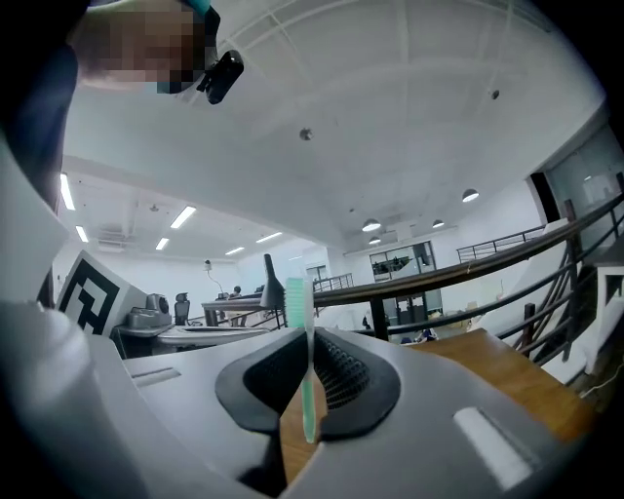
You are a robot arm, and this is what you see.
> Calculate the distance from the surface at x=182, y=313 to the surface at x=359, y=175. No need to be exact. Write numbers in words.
four hundred eighty-one centimetres
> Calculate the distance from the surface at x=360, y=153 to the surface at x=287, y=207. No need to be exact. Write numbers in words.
one hundred ninety-four centimetres
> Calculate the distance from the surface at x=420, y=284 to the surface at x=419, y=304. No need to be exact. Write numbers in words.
six hundred sixty-one centimetres
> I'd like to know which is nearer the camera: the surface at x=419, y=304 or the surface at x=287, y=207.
the surface at x=287, y=207
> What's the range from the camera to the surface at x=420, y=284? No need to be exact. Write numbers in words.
fifty-four centimetres
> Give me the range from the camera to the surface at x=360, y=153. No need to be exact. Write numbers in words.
two hundred seventy-one centimetres
